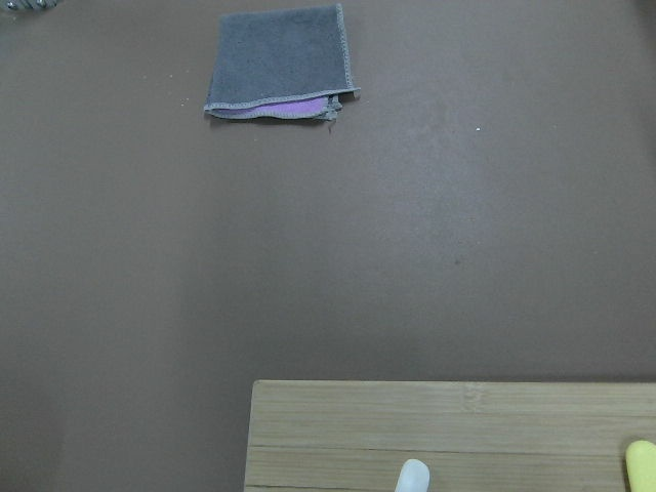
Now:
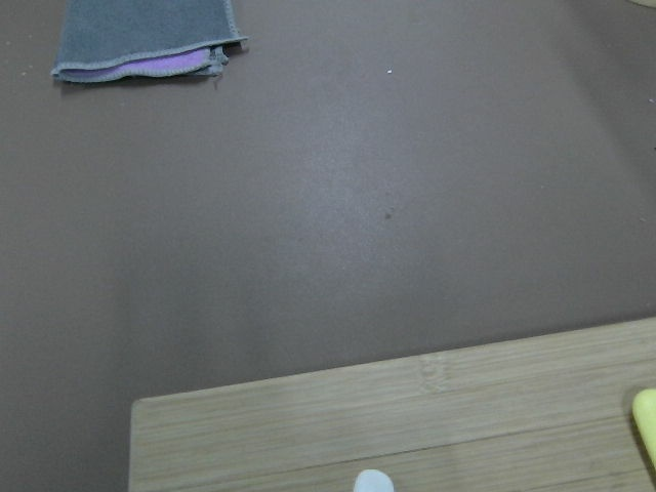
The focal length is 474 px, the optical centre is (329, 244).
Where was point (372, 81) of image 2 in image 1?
[461, 137]
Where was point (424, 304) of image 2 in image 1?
[476, 340]
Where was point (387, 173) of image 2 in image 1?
[462, 224]
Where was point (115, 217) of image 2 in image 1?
[246, 236]
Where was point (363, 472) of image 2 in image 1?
[409, 460]
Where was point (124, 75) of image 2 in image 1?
[259, 115]
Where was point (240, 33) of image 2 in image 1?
[354, 83]
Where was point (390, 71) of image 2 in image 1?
[478, 128]
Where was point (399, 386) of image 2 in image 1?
[445, 403]
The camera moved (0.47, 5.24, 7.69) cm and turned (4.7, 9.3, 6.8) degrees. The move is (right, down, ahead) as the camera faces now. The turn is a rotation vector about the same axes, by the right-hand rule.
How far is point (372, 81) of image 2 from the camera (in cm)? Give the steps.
Match in image 1: (461, 137)
Lens distortion: small
Without the rotation = (461, 137) rotated by (-4.7, -9.3, -6.8) degrees = (369, 170)
Shift in y = 170 - 81 = 89 px
Pixels from centre = 170 - 244 = -74 px
Depth = (focal length * move down - pixels from centre * move ahead) / shift = (474 * 5.24 - (-74) * 7.69) / 89 = (2483.76 - (-569.06)) / 89 = 3052.82 / 89 = 34.3 cm
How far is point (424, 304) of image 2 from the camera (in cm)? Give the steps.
Match in image 1: (476, 340)
Lens distortion: small
Without the rotation = (476, 340) rotated by (-4.7, -9.3, -6.8) degrees = (409, 363)
Shift in y = 363 - 304 = 59 px
Pixels from centre = 363 - 244 = 119 px
Depth = (focal length * move down - pixels from centre * move ahead) / shift = (474 * 5.24 - 119 * 7.69) / 59 = (2483.76 - 915.11) / 59 = 1568.65 / 59 = 26.6 cm
